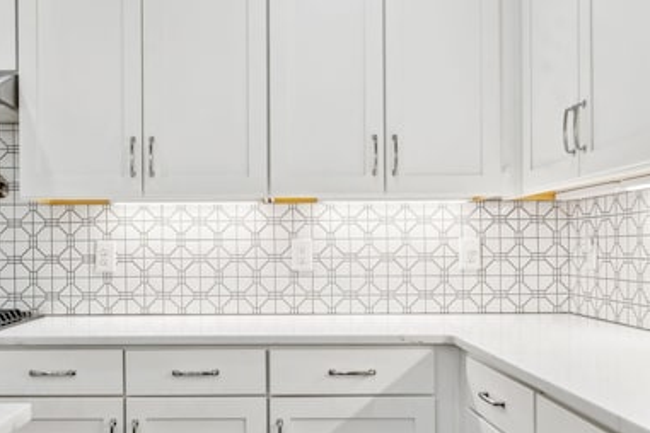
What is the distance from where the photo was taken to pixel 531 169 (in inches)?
97.5

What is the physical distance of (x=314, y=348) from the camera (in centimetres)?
224

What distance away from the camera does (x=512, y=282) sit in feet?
9.48

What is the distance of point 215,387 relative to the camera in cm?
221

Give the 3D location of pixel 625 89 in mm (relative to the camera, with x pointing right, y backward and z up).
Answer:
(703, -1784, 297)

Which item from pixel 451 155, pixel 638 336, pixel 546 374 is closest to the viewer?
pixel 546 374

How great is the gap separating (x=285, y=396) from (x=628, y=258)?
3.91 feet

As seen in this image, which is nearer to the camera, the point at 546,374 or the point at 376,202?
the point at 546,374

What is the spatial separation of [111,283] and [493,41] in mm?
1681

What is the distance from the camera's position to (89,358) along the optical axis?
219 cm

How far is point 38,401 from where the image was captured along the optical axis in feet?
7.13

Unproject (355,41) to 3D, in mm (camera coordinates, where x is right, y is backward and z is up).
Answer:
(102, -2564, 605)

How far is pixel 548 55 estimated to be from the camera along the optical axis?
7.56 ft

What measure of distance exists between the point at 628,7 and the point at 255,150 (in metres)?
1.23

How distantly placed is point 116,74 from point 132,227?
62 centimetres

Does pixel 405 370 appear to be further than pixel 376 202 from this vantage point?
No

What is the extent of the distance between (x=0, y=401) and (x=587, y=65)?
1.97m

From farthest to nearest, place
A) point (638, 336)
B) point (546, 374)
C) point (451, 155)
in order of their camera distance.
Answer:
point (451, 155)
point (638, 336)
point (546, 374)

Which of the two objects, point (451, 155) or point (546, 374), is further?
point (451, 155)

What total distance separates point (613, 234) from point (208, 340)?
1.41 meters

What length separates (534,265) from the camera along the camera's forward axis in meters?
2.89

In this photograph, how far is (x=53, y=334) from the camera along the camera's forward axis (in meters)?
2.19

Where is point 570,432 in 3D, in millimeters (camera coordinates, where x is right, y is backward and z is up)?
(463, -1389, -409)
